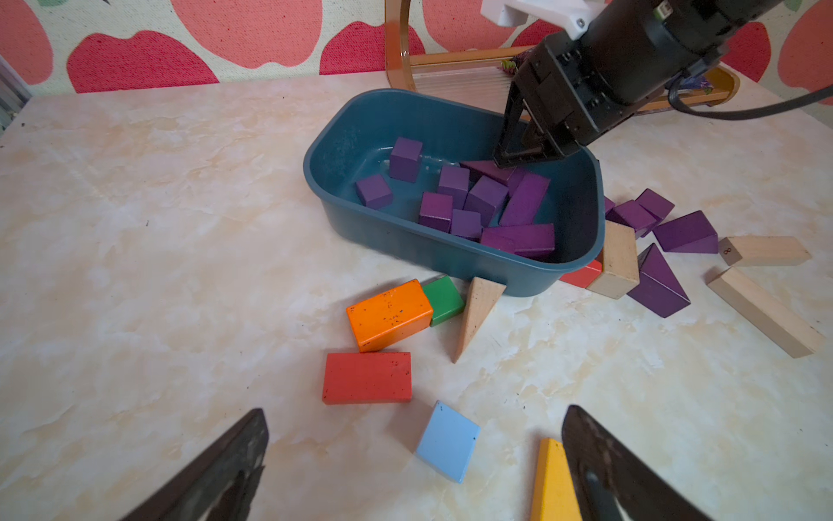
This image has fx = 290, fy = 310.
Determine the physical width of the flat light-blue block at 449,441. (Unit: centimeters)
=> 2.9 cm
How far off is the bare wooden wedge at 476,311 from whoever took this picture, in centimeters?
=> 21.5 cm
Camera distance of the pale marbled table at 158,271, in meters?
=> 0.251 m
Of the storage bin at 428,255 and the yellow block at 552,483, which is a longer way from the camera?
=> The storage bin
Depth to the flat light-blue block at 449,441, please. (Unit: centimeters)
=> 17.0 cm
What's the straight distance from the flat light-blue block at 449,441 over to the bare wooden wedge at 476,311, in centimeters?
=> 8.2 cm
